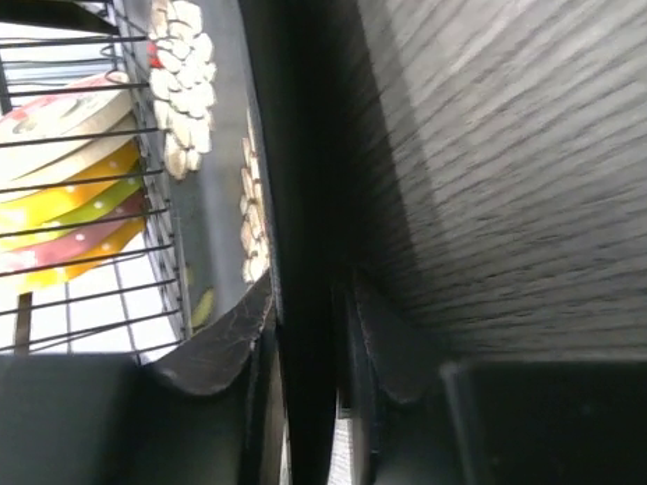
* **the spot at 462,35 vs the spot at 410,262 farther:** The spot at 410,262.
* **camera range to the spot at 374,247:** 14.2 centimeters.
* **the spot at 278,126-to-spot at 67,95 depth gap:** 46.3 centimeters.
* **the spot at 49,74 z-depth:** 74.3 centimeters.
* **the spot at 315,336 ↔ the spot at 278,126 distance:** 4.6 centimeters.
